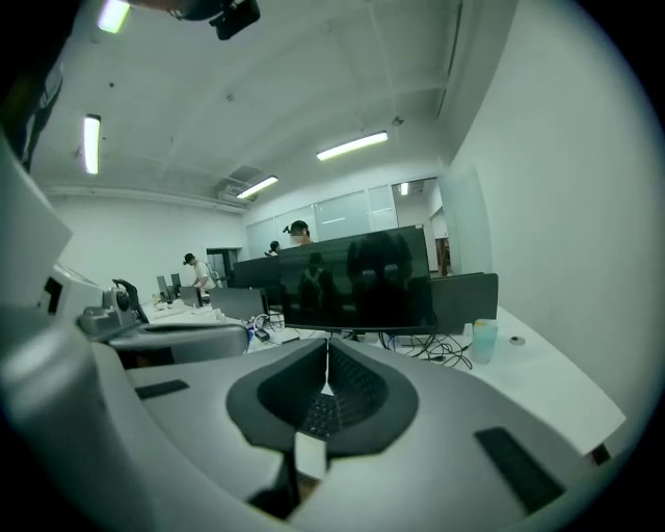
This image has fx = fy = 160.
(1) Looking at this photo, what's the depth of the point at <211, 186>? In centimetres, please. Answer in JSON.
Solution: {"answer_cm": 321.8}
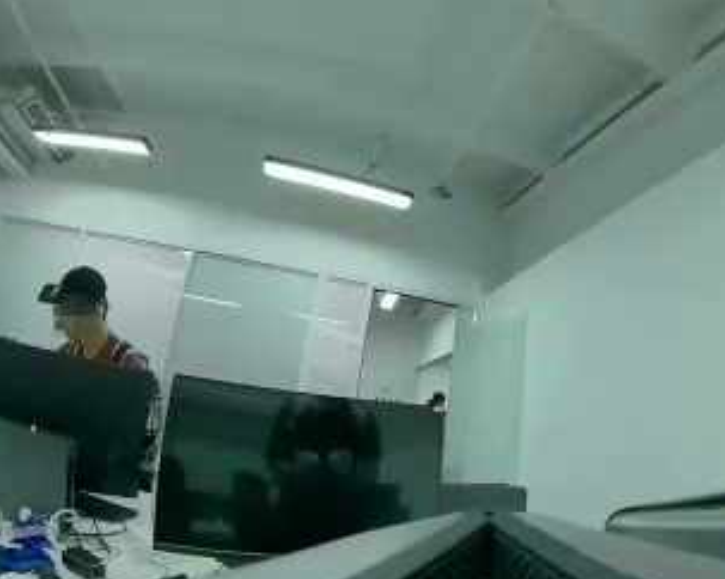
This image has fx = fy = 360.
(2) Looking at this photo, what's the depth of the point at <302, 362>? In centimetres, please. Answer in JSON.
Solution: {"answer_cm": 312.9}
